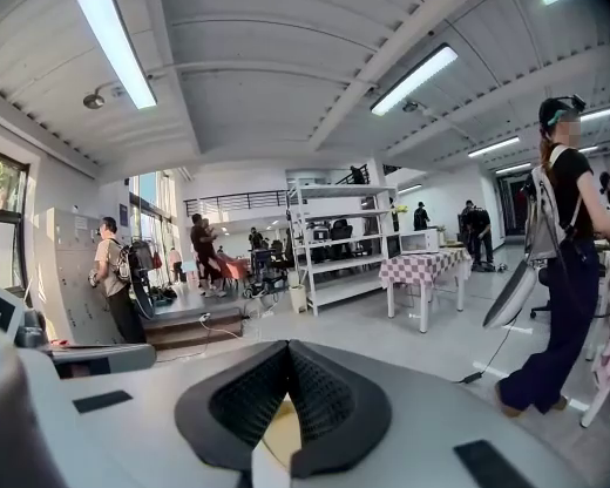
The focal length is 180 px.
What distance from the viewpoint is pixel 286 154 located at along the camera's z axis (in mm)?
2860

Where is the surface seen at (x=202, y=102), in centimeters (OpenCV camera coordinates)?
(-113.3, -165.7, 156.0)

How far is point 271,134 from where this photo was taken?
258.5 cm

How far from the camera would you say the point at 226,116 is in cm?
193.0

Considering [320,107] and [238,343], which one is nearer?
[238,343]

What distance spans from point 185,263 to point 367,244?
221.86 inches

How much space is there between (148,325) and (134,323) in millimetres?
673

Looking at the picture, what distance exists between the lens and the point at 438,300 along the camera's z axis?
6.935 ft

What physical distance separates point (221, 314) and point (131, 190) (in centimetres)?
439.4

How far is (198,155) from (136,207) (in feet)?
10.211

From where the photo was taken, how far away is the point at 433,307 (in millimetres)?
1949

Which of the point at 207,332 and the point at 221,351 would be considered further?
the point at 207,332

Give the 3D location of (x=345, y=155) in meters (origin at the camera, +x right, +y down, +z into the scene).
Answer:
(0.796, -1.724, 3.266)

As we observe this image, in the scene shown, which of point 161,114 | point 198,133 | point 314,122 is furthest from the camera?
point 314,122

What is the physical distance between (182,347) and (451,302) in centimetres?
352.4

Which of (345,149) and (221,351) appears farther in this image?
(345,149)

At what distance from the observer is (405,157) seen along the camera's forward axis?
3858 millimetres

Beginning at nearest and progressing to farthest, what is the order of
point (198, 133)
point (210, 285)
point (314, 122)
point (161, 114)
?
point (161, 114), point (198, 133), point (314, 122), point (210, 285)

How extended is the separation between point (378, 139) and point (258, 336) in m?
3.926

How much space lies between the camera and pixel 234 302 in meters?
2.592

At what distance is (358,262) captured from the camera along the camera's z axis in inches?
106.15

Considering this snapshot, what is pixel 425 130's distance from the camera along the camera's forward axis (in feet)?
8.759

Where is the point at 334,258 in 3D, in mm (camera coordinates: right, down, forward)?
(579, 279, 3386)
